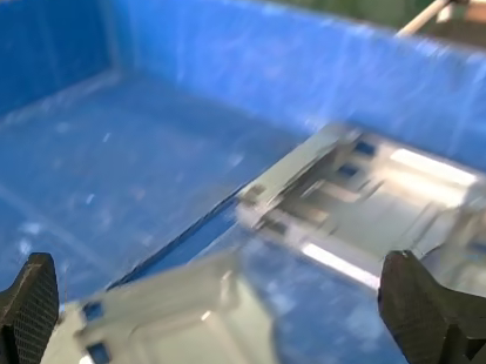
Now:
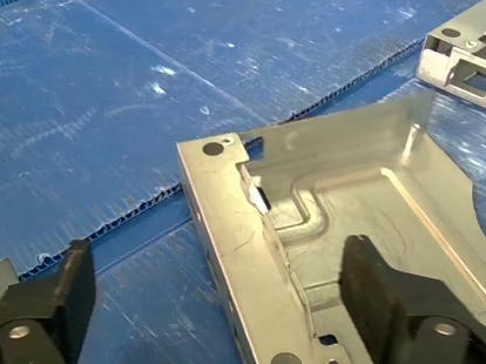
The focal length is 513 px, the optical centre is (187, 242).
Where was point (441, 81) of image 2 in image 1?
[253, 229]
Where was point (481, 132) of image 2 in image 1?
[284, 270]
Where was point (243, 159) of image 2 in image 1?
[79, 327]
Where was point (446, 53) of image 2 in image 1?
[253, 209]
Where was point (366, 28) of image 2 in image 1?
[203, 175]
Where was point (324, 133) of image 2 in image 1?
[153, 290]
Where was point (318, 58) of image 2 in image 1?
[161, 207]
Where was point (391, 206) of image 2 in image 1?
[209, 347]
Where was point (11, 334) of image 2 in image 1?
on the gripper
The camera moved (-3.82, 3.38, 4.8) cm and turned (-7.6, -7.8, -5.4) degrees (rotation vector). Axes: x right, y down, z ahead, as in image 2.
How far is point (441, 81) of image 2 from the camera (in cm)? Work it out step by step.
In image 1: (253, 229)
Lens distortion: small
With the camera's turn undone = (253, 229) rotated by (7.6, 7.8, 5.4) degrees = (331, 169)
Parallax in x = 331 - 441 = -110 px
Pixels from centre = 331 - 187 = 144 px
Depth = (focal length × move right - pixels from centre × move ahead) / parallax = (513 × (-3.82) - 144 × 4.8) / (-110) = (-1959.66 - 691.2) / (-110) = -2650.86 / (-110) = 24.1 cm
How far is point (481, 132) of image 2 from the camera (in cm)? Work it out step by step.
In image 1: (284, 270)
Lens distortion: small
With the camera's turn undone = (284, 270) rotated by (7.6, 7.8, 5.4) degrees = (359, 214)
Parallax in x = 359 - 481 = -122 px
Pixels from centre = 359 - 187 = 172 px
Depth = (focal length × move right - pixels from centre × move ahead) / parallax = (513 × (-3.82) - 172 × 4.8) / (-122) = (-1959.66 - 825.6) / (-122) = -2785.26 / (-122) = 22.8 cm
